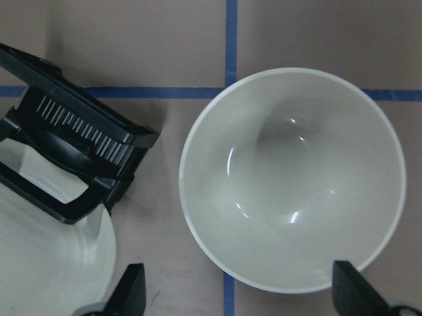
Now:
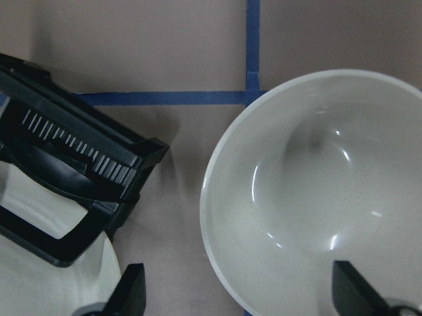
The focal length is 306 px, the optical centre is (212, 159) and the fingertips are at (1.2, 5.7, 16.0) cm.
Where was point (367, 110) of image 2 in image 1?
[319, 102]
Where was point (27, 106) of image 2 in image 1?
[43, 93]
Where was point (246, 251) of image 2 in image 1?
[221, 222]
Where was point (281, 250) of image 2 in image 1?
[253, 224]
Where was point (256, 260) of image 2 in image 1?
[230, 230]
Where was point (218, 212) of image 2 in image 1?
[198, 189]
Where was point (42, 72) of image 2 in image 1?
[54, 68]
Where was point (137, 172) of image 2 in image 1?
[132, 153]
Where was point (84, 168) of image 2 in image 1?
[87, 150]
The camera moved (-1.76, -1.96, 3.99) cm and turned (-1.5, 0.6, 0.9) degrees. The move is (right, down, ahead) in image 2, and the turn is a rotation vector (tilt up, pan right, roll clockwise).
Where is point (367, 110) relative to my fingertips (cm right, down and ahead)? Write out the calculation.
Match in image 1: (319, 102)
Lens distortion: small
Corrected for the turn = (319, 102) rotated by (1.5, -0.6, -0.9) degrees = (315, 92)
Shift in x = 315 - 367 = -52 px
Pixels from centre = 315 - 212 = 103 px
Depth = (focal length * move right - pixels from centre * move ahead) / shift = (306 * (-1.76) - 103 * 3.99) / (-52) = (-538.56 - 410.97) / (-52) = -949.53 / (-52) = 18.3 cm
Right of the camera = (x - centre x) * depth / focal length = (367 - 212) * 18.3 / 306 = 9.3 cm
Down from the camera = (y - centre y) * depth / focal length = (110 - 159) * 18.3 / 306 = -2.9 cm
From the fingertips = (right, down, depth) - fingertips = (9.3, -2.9, 18.3) - (1.2, 5.7, 16.0) = (8.1, -8.6, 2.3) cm
Between the fingers? no
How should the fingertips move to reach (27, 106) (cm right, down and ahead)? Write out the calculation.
Match in image 1: (43, 93)
Lens distortion: small
Corrected for the turn = (43, 93) rotated by (1.5, -0.6, -0.9) degrees = (37, 87)
Shift in y = 87 - 106 = -19 px
Pixels from centre = 87 - 159 = -72 px
Depth = (focal length * move down - pixels from centre * move ahead) / shift = (306 * (-1.96) - (-72) * 3.99) / (-19) = (-599.76 - (-287.28)) / (-19) = -312.48 / (-19) = 16.4 cm
Right of the camera = (x - centre x) * depth / focal length = (27 - 212) * 16.4 / 306 = -9.9 cm
Down from the camera = (y - centre y) * depth / focal length = (106 - 159) * 16.4 / 306 = -2.8 cm
From the fingertips = (right, down, depth) - fingertips = (-9.9, -2.8, 16.4) - (1.2, 5.7, 16.0) = (-11.1, -8.5, 0.4) cm
Between the fingers? no
